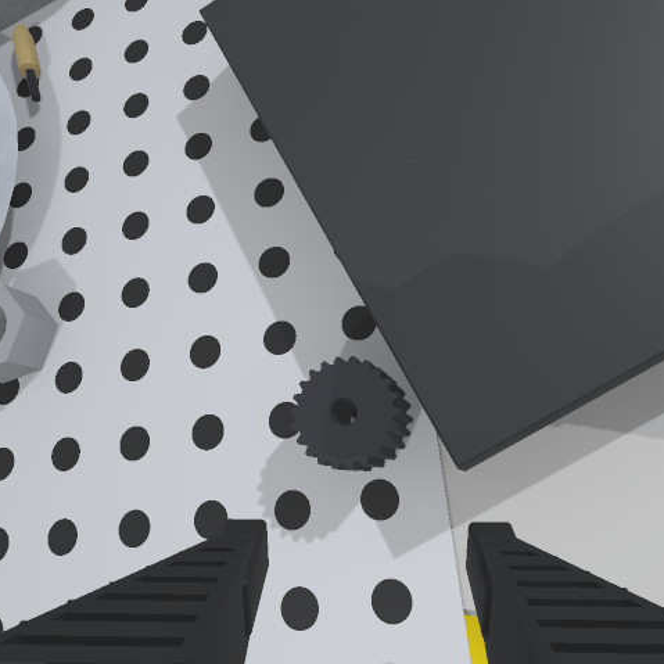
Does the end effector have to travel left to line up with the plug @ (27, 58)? yep
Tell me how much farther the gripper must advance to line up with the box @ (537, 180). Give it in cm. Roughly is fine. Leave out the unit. 6
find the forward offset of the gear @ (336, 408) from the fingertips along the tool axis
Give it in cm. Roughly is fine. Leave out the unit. 5
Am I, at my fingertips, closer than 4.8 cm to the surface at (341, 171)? nope
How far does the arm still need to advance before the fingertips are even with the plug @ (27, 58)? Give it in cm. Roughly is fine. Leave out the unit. 17
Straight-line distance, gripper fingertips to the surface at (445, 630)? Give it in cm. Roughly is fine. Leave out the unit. 6
